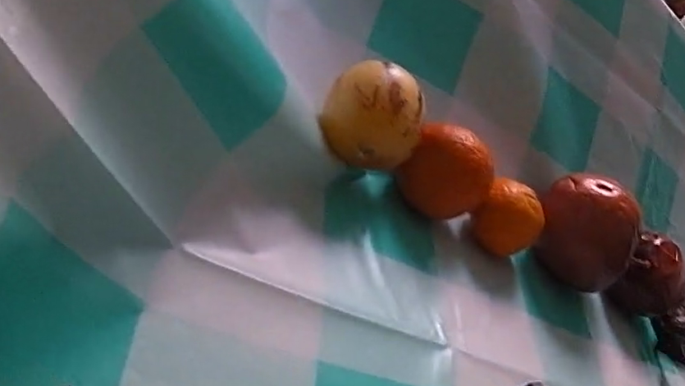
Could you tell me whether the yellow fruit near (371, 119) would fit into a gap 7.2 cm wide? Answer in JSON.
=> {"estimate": true}
